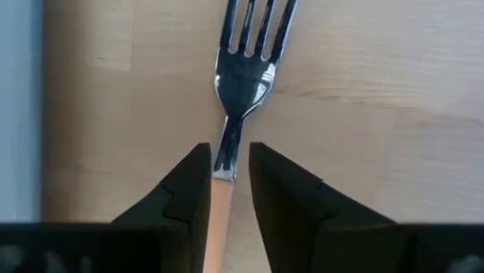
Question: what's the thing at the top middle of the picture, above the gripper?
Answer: it's a metal fork.

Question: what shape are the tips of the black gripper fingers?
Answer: blunt and tapered

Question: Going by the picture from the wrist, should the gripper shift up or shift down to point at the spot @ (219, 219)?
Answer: down

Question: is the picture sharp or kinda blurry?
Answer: it's a bit soft and blurry overall.

